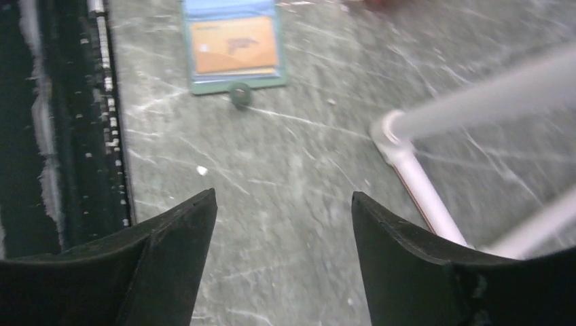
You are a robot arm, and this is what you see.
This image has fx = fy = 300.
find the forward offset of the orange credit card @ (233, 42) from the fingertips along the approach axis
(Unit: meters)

0.216 meters

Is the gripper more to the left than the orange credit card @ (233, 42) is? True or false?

false

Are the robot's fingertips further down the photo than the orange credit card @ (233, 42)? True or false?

true

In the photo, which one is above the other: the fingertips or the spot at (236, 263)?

the fingertips

